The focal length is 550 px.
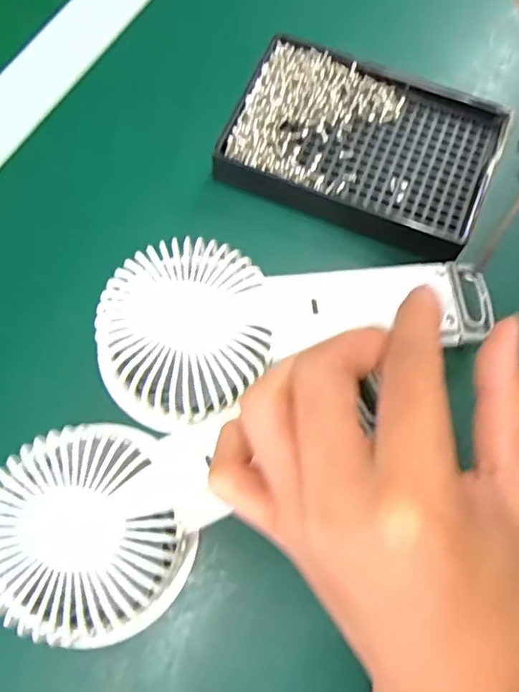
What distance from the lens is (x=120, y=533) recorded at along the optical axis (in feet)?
0.681

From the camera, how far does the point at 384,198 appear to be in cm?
28.5

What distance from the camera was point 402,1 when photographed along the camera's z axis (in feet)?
1.337

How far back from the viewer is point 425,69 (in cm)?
41.6

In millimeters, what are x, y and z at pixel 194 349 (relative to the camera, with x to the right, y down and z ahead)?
(-28, 1, 236)

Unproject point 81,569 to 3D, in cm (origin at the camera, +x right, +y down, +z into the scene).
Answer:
(-6.6, 8.3, 20.2)

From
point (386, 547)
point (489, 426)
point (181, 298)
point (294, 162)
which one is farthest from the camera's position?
point (294, 162)

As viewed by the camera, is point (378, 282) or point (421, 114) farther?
point (421, 114)

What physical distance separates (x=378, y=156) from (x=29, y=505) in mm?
239

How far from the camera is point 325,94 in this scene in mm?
301

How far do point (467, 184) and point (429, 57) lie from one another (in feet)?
0.597

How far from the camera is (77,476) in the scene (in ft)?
0.720

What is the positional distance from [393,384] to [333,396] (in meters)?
0.019

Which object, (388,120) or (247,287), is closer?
(247,287)

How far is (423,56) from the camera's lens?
0.413 m

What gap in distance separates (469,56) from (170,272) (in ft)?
1.015

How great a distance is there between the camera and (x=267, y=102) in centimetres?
29.3

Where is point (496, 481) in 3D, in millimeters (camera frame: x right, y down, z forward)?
(76, 43, 174)

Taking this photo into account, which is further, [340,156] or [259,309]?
[340,156]

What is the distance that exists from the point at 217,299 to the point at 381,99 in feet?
0.516

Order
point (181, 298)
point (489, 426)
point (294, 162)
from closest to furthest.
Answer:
point (489, 426), point (181, 298), point (294, 162)

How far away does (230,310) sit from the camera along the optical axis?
238 mm

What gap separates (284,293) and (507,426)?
10.8 centimetres
